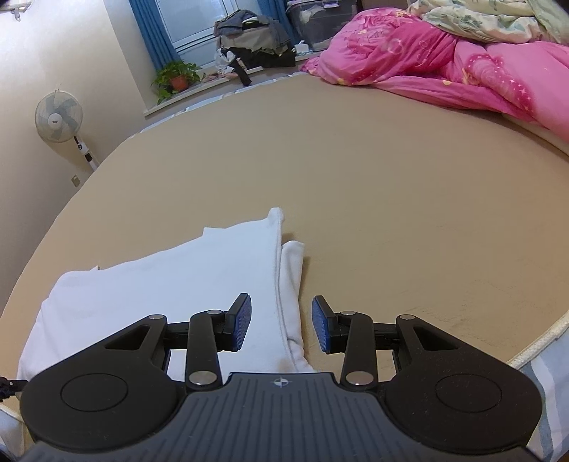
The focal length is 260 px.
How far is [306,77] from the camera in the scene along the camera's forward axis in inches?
47.78

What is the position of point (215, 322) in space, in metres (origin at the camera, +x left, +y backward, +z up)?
(0.026, -0.096, -0.032)

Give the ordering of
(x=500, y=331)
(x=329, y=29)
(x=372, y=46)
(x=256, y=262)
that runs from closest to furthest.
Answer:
(x=500, y=331), (x=256, y=262), (x=372, y=46), (x=329, y=29)

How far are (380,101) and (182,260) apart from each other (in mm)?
718

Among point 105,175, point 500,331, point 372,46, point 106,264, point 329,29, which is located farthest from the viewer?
point 329,29

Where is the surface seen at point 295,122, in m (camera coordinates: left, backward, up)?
(-0.031, -0.704, 0.327)

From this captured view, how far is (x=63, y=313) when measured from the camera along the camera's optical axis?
0.967 feet

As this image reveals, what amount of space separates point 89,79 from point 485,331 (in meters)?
2.592

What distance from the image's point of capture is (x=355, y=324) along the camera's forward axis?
90mm

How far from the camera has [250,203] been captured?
0.447 metres

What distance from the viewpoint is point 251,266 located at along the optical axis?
32.5 cm

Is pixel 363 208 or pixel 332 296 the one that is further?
pixel 363 208

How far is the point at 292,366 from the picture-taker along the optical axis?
0.741 ft

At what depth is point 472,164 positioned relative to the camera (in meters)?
0.382

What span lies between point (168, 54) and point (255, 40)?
931 millimetres

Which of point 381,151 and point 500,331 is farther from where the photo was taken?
point 381,151

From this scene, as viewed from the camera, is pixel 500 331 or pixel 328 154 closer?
pixel 500 331

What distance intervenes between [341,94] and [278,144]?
0.431 m

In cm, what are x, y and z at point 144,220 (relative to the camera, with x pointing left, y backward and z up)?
(29.7, -51.1, 3.5)

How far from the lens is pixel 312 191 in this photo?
0.427 meters

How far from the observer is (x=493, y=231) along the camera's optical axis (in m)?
0.271

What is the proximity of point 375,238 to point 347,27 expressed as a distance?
3.791 feet

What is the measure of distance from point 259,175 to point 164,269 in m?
0.263
